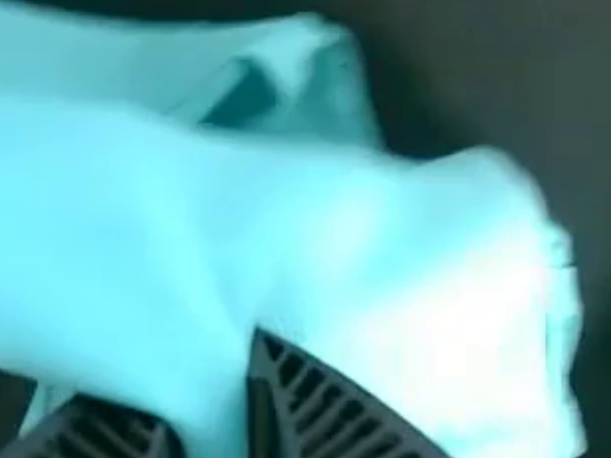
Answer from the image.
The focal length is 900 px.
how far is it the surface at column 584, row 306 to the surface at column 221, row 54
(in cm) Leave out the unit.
14.8
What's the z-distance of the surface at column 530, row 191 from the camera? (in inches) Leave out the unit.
12.1
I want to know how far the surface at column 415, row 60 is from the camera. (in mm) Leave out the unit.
305
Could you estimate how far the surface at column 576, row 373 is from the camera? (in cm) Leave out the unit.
30.6
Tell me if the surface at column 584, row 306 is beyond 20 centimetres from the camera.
yep
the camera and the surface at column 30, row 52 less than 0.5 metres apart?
yep
